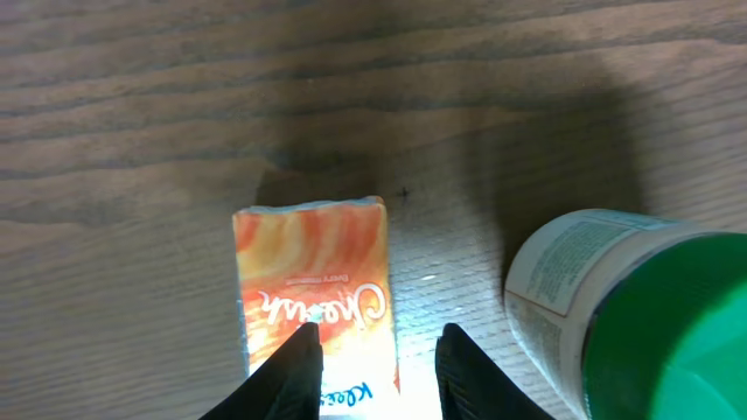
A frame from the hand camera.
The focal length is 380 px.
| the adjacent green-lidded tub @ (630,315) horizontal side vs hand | right |
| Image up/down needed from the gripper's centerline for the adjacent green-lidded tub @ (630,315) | up |
